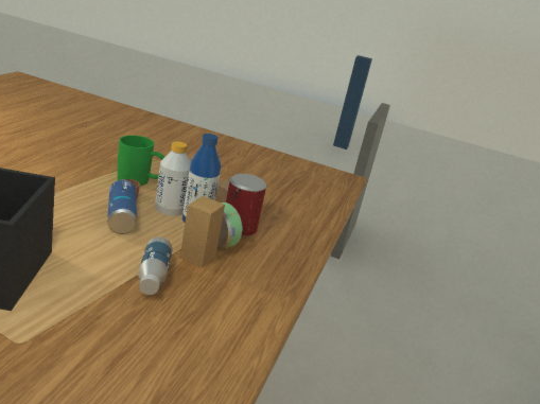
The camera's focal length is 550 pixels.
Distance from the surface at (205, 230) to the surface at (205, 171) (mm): 148
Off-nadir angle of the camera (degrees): 65
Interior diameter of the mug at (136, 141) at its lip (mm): 69
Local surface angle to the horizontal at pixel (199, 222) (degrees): 90
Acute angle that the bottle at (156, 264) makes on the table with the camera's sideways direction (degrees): 87
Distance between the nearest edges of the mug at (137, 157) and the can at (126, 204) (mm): 76
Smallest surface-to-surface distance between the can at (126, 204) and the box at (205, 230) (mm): 105
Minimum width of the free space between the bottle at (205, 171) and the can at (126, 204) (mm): 94
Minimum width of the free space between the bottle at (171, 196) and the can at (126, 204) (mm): 41
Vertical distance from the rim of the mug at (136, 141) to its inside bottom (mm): 91
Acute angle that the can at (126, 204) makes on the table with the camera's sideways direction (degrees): 77
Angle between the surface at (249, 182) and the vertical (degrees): 89
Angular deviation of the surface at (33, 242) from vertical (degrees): 0
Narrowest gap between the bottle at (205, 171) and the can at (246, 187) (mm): 22
